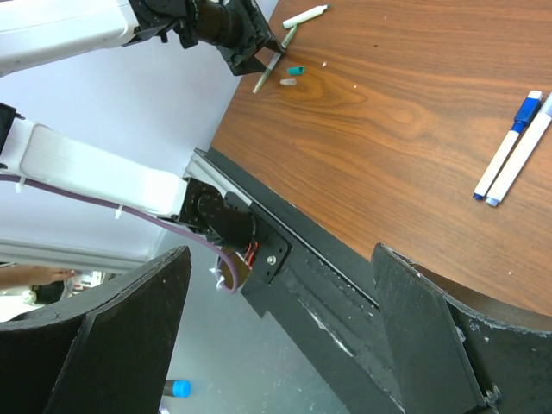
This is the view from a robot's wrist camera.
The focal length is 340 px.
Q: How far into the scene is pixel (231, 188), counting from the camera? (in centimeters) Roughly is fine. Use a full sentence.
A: Looking through the camera, pixel (231, 188) is about 64 cm away.
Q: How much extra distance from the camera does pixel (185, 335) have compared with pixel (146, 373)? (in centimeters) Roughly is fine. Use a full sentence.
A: The difference in camera distance, pixel (185, 335) minus pixel (146, 373), is 52 cm.
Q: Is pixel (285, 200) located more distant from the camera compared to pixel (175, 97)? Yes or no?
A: no
